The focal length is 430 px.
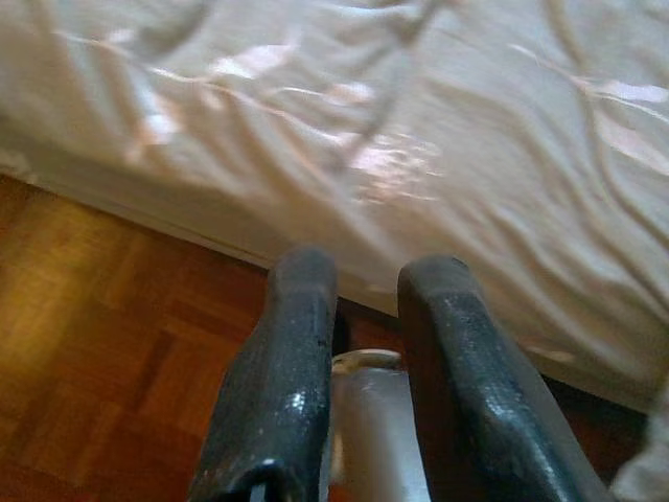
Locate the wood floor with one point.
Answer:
(94,334)

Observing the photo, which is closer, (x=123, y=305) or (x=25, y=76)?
(x=25, y=76)

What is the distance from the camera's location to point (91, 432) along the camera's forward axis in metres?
0.689

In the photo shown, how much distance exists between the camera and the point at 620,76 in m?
0.293

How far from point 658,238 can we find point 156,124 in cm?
34.9

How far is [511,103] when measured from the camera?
0.289m

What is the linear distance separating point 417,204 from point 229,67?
16.0 cm

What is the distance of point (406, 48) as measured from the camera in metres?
0.294

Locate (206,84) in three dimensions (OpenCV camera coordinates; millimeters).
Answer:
(-88, -115, 289)

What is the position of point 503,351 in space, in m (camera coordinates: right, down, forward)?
(0.025, 0.015, 0.063)

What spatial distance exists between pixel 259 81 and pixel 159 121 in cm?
7.5

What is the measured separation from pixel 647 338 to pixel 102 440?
29.98 inches

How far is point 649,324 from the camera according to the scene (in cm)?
28.3

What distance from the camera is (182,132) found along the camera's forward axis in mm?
288

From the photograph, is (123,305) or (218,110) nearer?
(218,110)

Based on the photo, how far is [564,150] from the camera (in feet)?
0.939

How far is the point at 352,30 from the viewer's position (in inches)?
11.50
